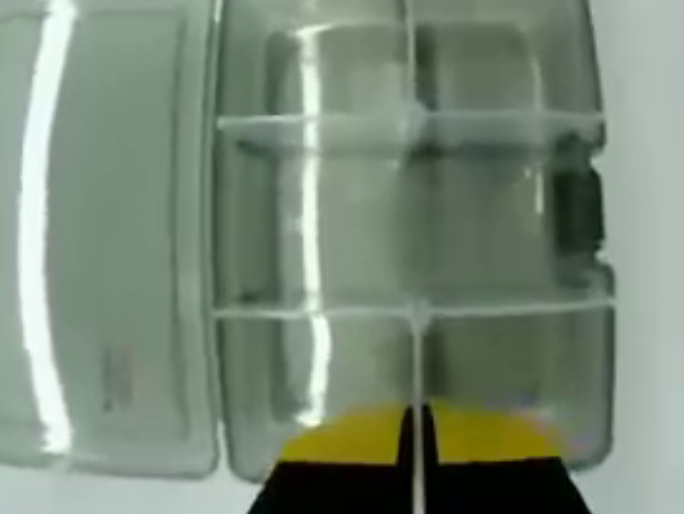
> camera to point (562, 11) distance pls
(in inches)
5.9
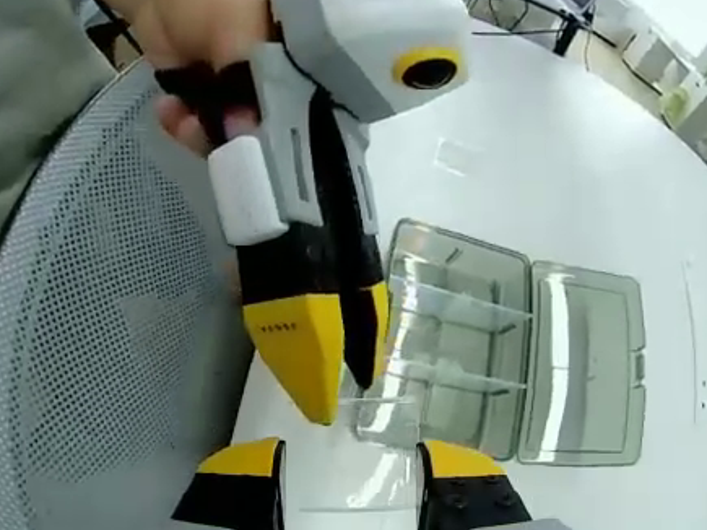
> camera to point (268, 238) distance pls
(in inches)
3.8
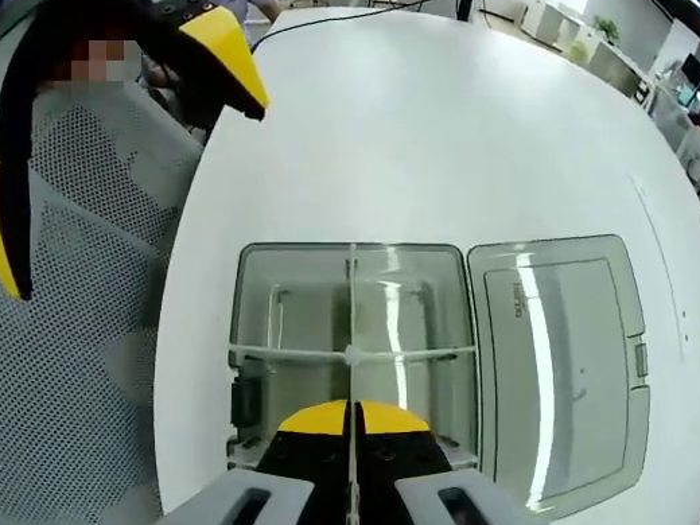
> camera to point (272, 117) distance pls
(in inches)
10.0
